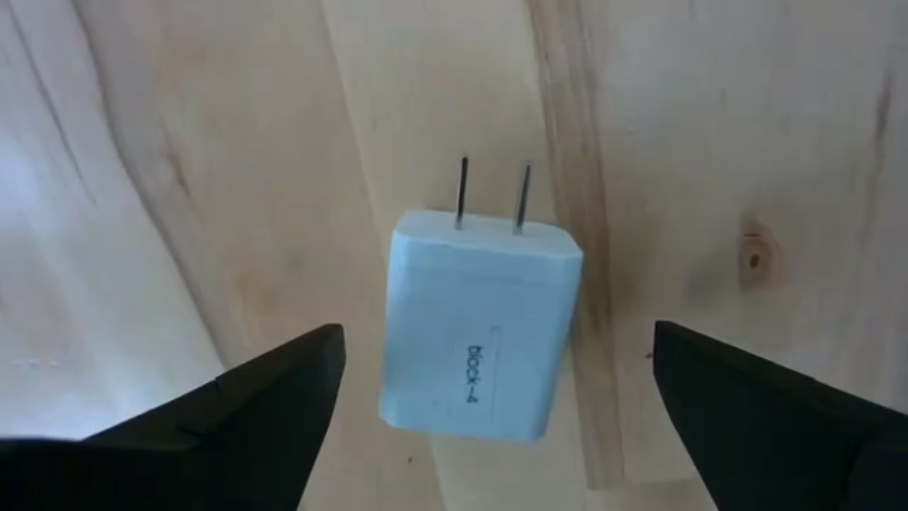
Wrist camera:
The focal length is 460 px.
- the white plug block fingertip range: 0.021 meters.
